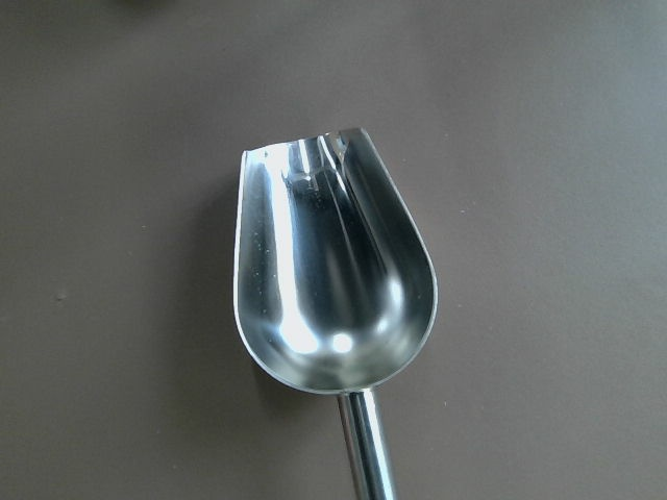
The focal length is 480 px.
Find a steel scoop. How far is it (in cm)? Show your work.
Location: (335, 278)
Edge pixels: (236, 314), (434, 314)
Size in pixels = 434 - 236 = 198 px
Actual size ≈ 10.1 cm
Distance from the camera = focal length · actual size / size in pixels = 480 · 10.1 / 198 = 24.5 cm
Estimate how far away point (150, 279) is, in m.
0.28
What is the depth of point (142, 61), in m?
0.30
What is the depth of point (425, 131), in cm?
28.7
